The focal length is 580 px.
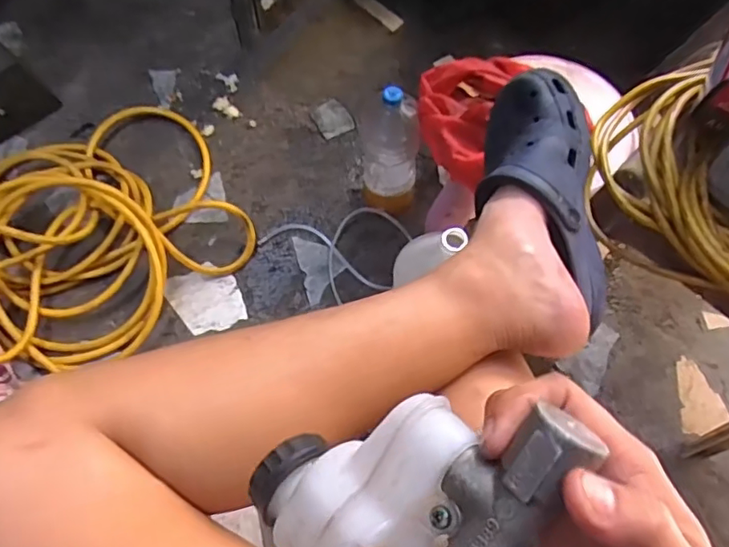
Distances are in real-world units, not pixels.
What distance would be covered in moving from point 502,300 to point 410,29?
1.115m

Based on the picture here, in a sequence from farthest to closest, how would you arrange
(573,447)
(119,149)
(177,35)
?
(177,35)
(119,149)
(573,447)

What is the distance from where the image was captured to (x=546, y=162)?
0.549m

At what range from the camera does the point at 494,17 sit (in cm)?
133.3

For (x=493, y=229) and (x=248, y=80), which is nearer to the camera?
(x=493, y=229)

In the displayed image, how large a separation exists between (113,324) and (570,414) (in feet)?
3.256

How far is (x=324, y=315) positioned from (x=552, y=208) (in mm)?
235

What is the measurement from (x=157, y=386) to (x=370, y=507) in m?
0.214

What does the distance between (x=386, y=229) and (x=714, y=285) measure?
610mm

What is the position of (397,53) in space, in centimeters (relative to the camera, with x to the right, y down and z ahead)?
(7.9, -52.8, 138.3)

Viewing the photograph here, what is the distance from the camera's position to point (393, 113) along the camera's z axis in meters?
0.921

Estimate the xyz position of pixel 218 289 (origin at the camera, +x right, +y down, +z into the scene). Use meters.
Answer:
(-0.276, 0.031, 1.094)

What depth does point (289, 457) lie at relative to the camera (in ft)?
0.952

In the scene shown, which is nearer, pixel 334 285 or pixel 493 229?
pixel 493 229

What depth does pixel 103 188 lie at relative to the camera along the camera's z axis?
3.496ft

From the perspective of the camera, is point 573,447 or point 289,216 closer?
point 573,447

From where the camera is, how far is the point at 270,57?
50.98 inches

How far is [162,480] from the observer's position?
39.6 cm

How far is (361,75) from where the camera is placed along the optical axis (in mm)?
1346

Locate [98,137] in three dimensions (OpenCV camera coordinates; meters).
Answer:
(-0.560, -0.286, 1.220)

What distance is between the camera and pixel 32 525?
358 mm

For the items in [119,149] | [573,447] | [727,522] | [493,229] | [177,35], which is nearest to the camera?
[573,447]

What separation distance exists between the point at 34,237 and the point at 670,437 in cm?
116.2
